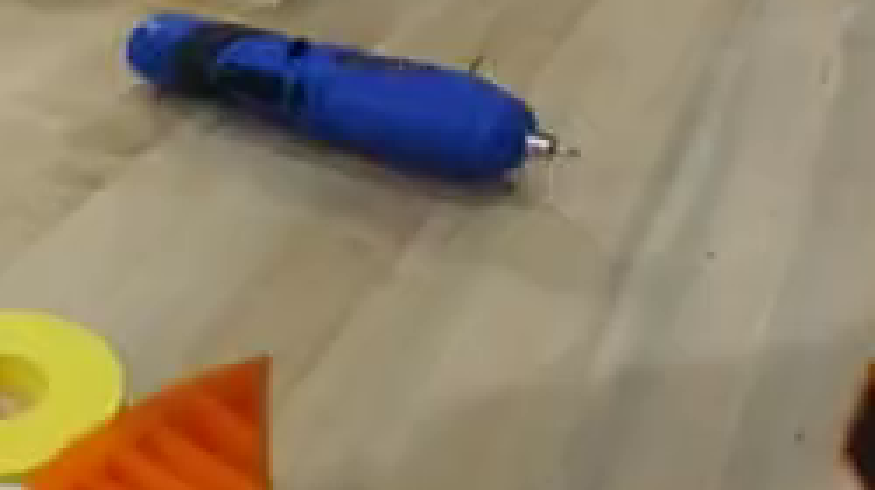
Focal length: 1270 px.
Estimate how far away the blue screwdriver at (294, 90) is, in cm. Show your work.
Physical size ≈ 22.0 cm
Endpoints: (126, 53), (567, 151)
Size in the image = √((567 - 126)² + (151 - 53)²) = 452 px
Distance = focal length × physical size / size in the image = 1270 × 22.0 / 452 = 61.8 cm
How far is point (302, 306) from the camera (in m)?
0.501
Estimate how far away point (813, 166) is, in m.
0.611
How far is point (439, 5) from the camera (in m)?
0.758
